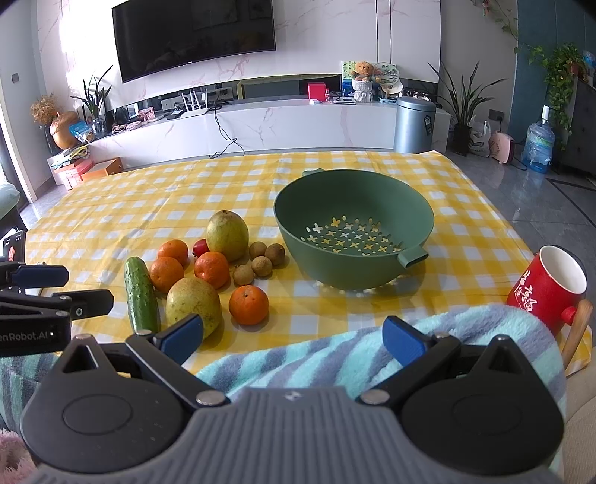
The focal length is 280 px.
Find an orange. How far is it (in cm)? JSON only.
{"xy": [249, 303], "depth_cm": 28.6}
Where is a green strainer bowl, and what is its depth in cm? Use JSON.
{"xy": [352, 229], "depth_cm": 42.1}
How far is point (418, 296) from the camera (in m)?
0.309
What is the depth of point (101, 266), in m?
0.388
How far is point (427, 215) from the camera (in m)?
0.319
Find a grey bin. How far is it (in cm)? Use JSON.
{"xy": [414, 125], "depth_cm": 142.3}
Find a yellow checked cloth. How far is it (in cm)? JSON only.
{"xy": [116, 217], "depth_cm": 50.9}
